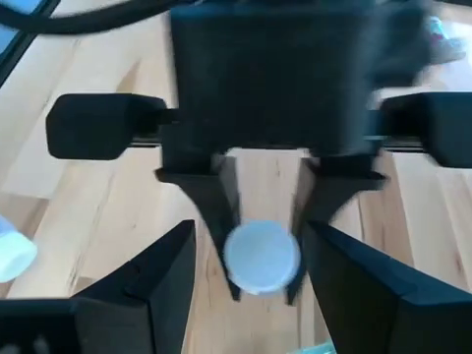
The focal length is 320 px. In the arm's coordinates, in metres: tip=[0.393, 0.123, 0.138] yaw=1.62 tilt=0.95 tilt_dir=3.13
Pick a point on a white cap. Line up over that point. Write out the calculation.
White cap: at (261, 245)
Spot straight below the gripper: (244, 257)
Error right in the image ≈ 0.006 m
Error up in the image ≈ 0.005 m
Image right, in the arm's axes = (cos(yaw), sin(yaw)) = (cos(1.62), sin(1.62)) = (-0.049, 0.999)
Image up, in the arm's axes = (-sin(yaw), cos(yaw)) = (-0.999, -0.049)
Move = error right * image right + error up * image up = 0.006 * (-0.049, 0.999) + 0.005 * (-0.999, -0.049) = (-0.005, 0.006) m
Goal = tip + move = (0.393, 0.123) + (-0.005, 0.006) = (0.388, 0.129) m
Distance to move = sqrt((-0.005)^2 + 0.006^2) = 0.008 m
Already lined up (within 0.02 m)? 0.008 < 0.02, so yes
